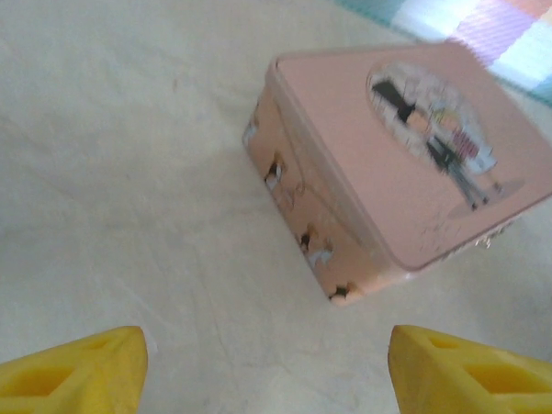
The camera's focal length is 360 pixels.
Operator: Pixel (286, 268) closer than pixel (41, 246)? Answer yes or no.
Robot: no
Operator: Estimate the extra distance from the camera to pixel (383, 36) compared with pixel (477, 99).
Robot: 16.4 cm
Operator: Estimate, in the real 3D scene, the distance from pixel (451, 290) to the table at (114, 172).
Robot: 30.4 cm
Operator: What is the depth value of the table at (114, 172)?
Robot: 26.6 cm
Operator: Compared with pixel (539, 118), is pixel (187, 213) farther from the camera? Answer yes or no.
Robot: no
